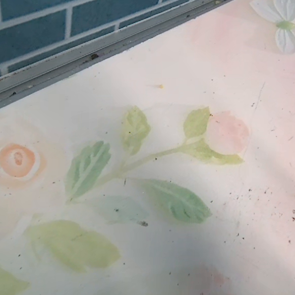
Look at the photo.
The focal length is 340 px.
From the camera, how far is the floral mat seen at <215, 160> in mm?
In camera coordinates, the floral mat seen at <215, 160> has a depth of 284mm.
From the camera, how far is the point at <263, 190> in mm?
In camera coordinates, the point at <263, 190> has a depth of 279mm.
From the camera, how far is the point at <226, 192> in mm?
In camera coordinates, the point at <226, 192> has a depth of 270mm.
